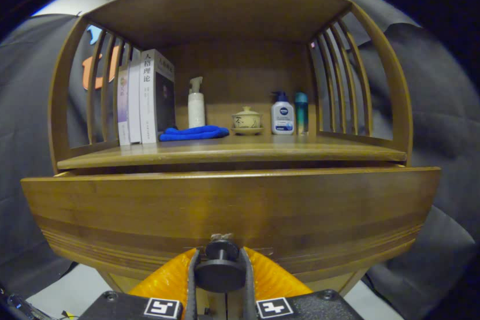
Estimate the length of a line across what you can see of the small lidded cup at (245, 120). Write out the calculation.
Actual span ≈ 7.3 cm
Opposite edges: (232, 120), (261, 120)
Span in pixels = 261 - 232 = 29 px
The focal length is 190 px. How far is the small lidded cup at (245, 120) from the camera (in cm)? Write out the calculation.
Distance from the camera = focal length * actual span / span in pixels = 190 * 7.3 / 29 = 47.8 cm
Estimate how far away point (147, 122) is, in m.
0.365
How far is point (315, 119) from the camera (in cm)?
51.0
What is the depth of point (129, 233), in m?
0.173
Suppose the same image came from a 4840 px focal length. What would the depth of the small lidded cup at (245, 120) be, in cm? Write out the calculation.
Distance from the camera = focal length * actual span / span in pixels = 4840 * 7.3 / 29 = 1218.3 cm
